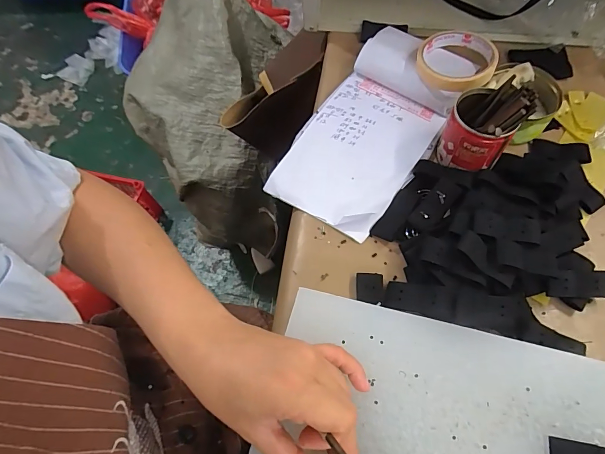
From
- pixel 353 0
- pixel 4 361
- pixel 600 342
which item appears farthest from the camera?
pixel 353 0

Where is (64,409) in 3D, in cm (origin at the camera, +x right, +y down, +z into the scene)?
(-13.3, 10.4, 21.3)

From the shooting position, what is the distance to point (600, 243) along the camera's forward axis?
339mm

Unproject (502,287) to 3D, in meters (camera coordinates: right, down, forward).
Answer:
(0.176, 0.053, 0.296)

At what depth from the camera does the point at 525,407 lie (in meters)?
0.25

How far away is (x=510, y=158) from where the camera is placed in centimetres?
37.9

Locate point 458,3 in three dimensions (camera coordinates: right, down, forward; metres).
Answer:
(0.231, -0.326, 0.524)

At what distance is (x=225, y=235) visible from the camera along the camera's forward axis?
3.059 ft

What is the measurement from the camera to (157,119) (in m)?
0.89

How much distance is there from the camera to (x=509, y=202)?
332 millimetres

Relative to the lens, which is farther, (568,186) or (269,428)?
(568,186)

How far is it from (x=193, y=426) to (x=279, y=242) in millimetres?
709

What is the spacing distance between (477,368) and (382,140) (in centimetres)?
25.7

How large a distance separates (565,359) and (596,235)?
159mm

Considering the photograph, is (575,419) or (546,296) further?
(546,296)

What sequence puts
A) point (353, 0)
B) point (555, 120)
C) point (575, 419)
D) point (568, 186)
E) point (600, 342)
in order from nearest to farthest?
point (575, 419)
point (600, 342)
point (568, 186)
point (555, 120)
point (353, 0)

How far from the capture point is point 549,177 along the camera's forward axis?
1.155ft

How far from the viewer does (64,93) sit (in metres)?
1.66

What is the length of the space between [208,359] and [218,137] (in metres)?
0.69

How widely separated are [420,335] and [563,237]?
187 millimetres

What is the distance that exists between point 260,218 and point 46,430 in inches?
28.86

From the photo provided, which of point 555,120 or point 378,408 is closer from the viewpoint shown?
point 378,408

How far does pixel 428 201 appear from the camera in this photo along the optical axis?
35.9 centimetres
